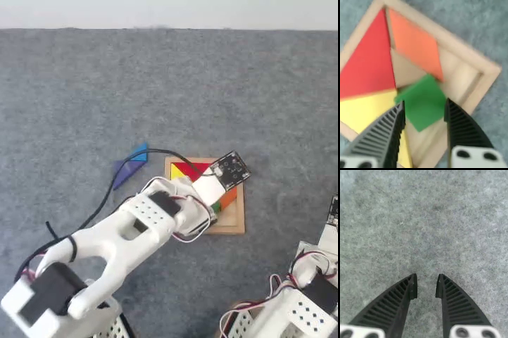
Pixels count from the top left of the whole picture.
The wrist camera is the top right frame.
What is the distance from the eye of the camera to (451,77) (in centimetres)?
13.5

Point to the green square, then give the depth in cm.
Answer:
[421, 101], 12.9 cm

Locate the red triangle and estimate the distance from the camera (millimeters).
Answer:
(366, 66), 136 millimeters

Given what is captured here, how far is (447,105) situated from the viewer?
0.383 feet

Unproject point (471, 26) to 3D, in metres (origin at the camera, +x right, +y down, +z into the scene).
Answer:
(0.041, -0.049, 0.135)

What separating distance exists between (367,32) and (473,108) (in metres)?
0.110

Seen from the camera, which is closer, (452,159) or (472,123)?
(452,159)

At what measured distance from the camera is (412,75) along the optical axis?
0.134m

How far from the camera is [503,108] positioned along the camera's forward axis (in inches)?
5.23

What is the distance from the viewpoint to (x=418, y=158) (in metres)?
0.136

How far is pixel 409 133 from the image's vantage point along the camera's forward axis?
0.138 meters

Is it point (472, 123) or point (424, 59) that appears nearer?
point (472, 123)

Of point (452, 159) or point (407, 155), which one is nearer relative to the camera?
point (452, 159)

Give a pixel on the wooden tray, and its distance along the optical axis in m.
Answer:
(459, 75), 0.135 m

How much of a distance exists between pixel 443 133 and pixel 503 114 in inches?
2.06

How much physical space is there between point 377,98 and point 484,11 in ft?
0.385

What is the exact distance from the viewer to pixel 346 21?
0.482 feet

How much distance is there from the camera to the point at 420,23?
131 mm

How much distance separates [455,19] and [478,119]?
88 millimetres

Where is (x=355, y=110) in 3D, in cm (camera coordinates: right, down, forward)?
(-6.0, 2.3, 13.8)

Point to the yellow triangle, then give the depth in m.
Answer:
[363, 112], 0.137 m
